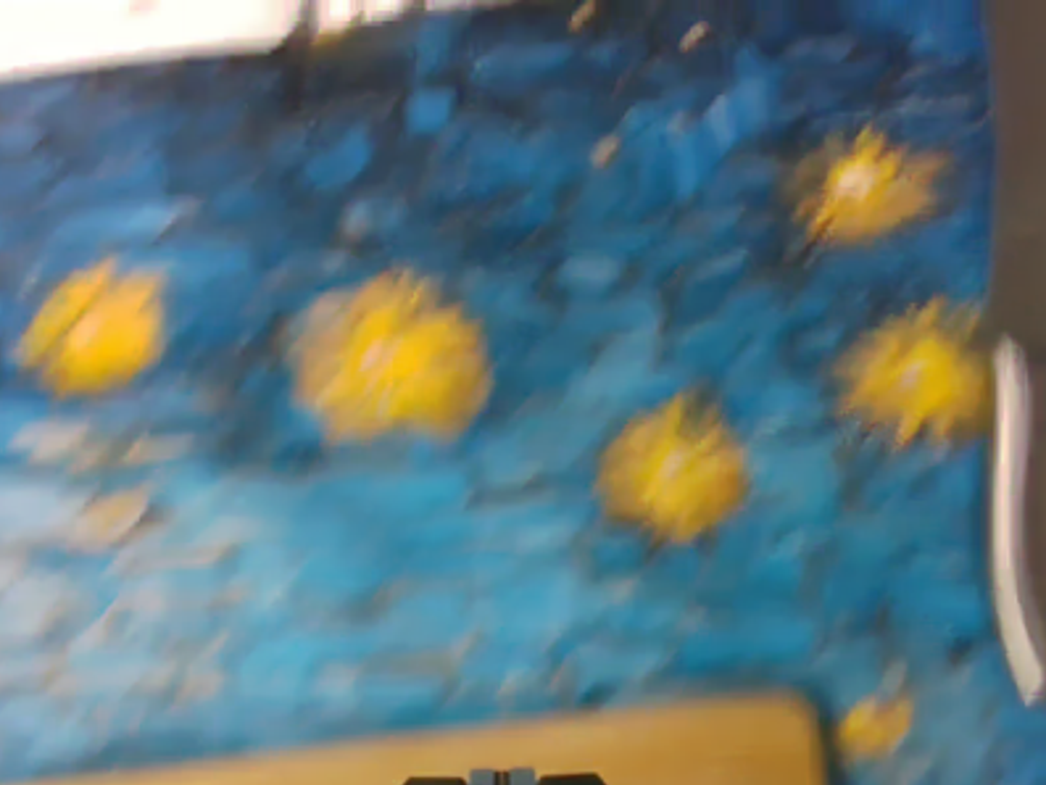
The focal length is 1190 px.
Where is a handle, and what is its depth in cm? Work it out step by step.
Position in the image: (1031, 499)
Edge pixels: (1024, 347), (1045, 702)
Span in the image = √((1045 - 1024)² + (702 - 347)²) = 356 px
Actual span ≈ 12.0 cm
Depth = focal length · actual span / span in the image = 1190 · 12.0 / 356 = 40.1 cm
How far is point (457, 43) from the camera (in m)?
0.429
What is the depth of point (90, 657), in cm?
41.1
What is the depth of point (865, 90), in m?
0.428
